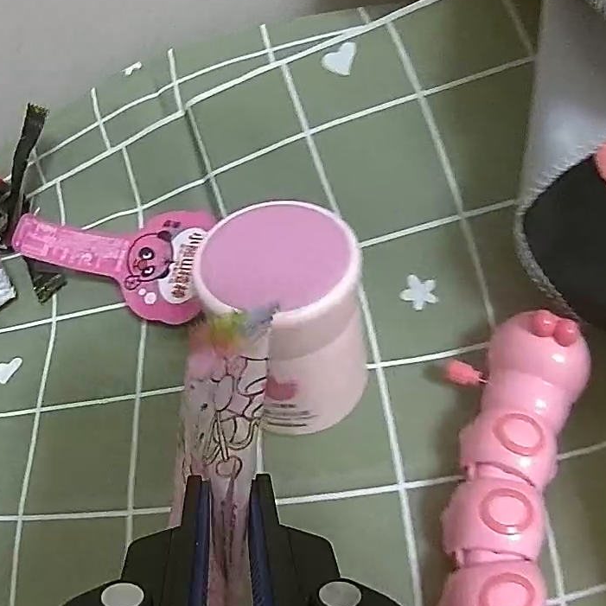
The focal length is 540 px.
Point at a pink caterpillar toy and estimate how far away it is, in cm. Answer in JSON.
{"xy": [538, 354], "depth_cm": 14.8}
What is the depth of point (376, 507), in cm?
16.6
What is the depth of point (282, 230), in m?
0.154
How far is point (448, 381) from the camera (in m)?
0.182
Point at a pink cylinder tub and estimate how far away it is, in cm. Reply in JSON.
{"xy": [289, 253], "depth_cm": 14.9}
